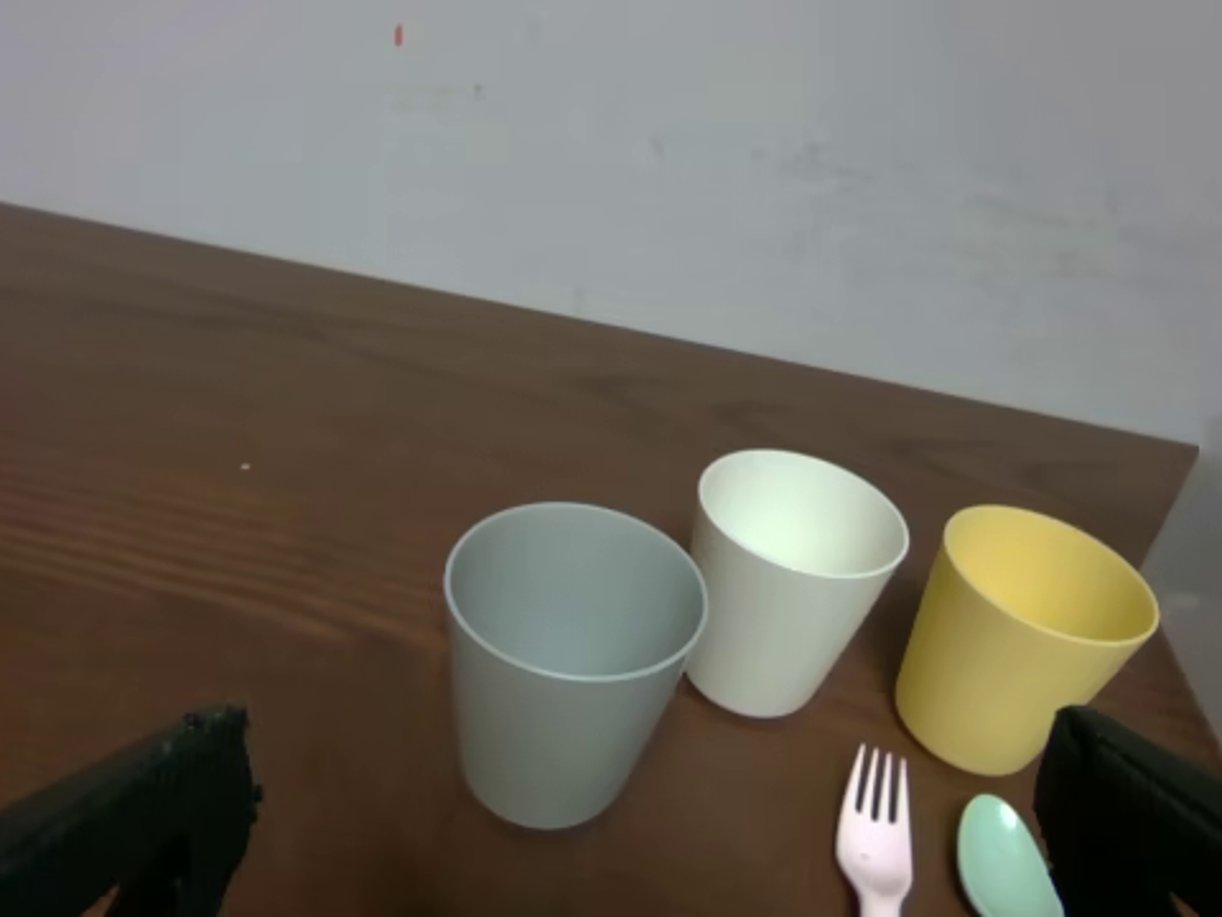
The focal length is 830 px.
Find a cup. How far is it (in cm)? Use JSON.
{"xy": [999, 627], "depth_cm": 27.7}
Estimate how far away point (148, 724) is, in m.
0.269
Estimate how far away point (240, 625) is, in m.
0.311
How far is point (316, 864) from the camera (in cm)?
24.1
